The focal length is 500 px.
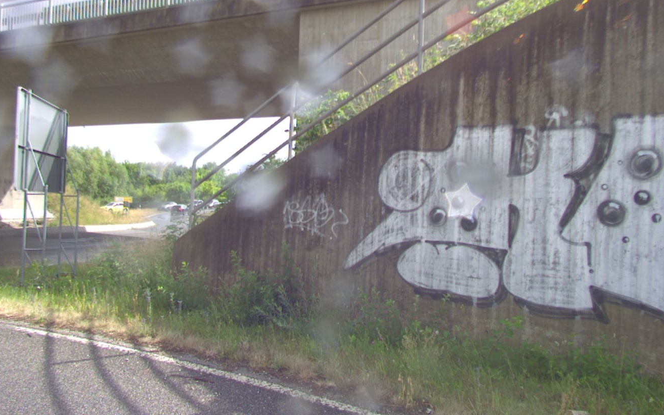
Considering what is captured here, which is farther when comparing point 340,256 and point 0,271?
point 0,271

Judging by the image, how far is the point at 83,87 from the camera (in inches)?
636

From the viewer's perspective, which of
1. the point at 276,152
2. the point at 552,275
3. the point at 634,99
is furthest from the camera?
the point at 276,152

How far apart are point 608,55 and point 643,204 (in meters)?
1.41

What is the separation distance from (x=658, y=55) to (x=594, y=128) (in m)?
0.78

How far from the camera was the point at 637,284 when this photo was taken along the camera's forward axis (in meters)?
4.75

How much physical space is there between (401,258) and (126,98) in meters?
15.0

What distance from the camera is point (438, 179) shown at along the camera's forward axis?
19.4ft

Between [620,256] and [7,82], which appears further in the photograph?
[7,82]

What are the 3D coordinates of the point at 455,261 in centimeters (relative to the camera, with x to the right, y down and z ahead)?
(136, 58, 575)

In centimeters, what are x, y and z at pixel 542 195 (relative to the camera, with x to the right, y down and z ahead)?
(211, -12, 526)

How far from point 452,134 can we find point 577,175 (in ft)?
4.45

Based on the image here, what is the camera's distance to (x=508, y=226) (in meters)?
5.42

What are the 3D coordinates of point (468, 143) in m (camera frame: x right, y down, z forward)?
(1.51, -0.69, 5.71)

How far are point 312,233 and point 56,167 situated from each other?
678 cm

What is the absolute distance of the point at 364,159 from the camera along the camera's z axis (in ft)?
21.1

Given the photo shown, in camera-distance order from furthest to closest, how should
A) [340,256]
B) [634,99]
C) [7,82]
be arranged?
[7,82]
[340,256]
[634,99]

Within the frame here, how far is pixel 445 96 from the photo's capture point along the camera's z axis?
5.89 m

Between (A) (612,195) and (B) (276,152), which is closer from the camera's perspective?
(A) (612,195)

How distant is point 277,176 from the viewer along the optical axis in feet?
23.3

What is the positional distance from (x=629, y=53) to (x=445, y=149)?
1.92 m

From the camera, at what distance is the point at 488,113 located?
5.59 metres

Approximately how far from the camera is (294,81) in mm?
7122
